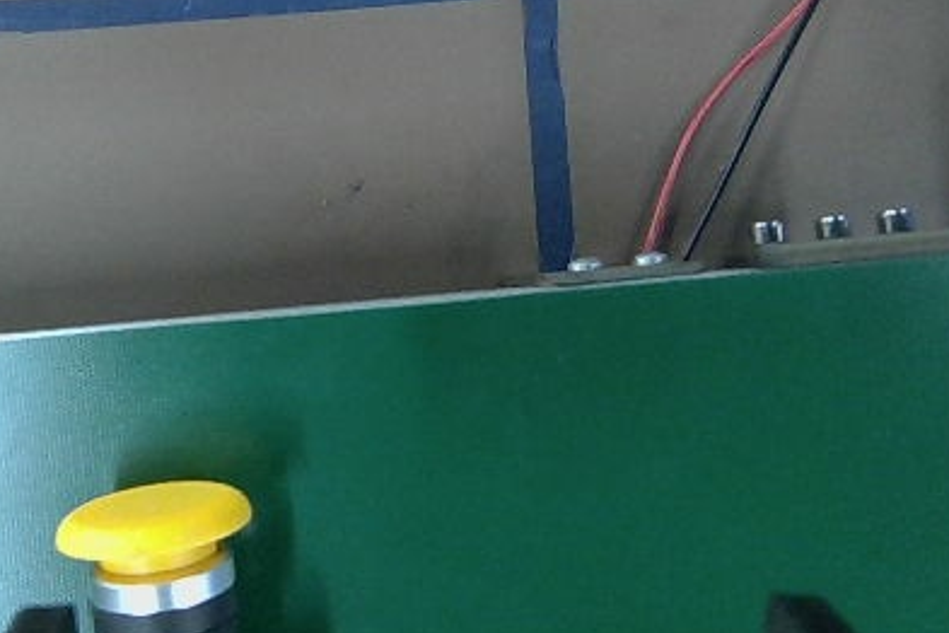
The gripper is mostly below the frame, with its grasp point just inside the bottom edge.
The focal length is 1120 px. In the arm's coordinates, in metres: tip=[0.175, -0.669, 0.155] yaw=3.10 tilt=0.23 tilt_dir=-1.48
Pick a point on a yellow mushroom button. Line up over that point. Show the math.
Yellow mushroom button: pixel (146, 530)
Where the gripper would land: (400, 533)
Error right in the image ≈ -0.052 m
Error up in the image ≈ 0.005 m
Image right, in the arm's axes = (cos(yaw), sin(yaw)) = (cos(3.10), sin(3.10)) = (-0.999, 0.042)
Image up, in the arm's axes = (-sin(yaw), cos(yaw)) = (-0.042, -0.999)
Move = error right × image right + error up × image up = -0.052 × (-0.999, 0.042) + 0.005 × (-0.042, -0.999) = (0.052, -0.007) m
Goal = tip + move = (0.175, -0.669) + (0.052, -0.007) = (0.227, -0.676) m
Length of the move = √(0.052² + (-0.007)²) = 0.052 m
Lined up before moving (within 0.02 m)? 0.052 ≥ 0.02, so no
